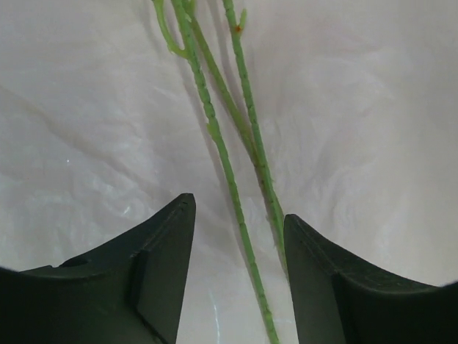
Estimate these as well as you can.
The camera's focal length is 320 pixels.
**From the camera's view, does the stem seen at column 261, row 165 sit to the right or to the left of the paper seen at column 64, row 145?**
right

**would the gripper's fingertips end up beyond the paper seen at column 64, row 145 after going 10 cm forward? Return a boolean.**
true

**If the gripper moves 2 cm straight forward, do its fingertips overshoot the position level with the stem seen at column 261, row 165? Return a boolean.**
false

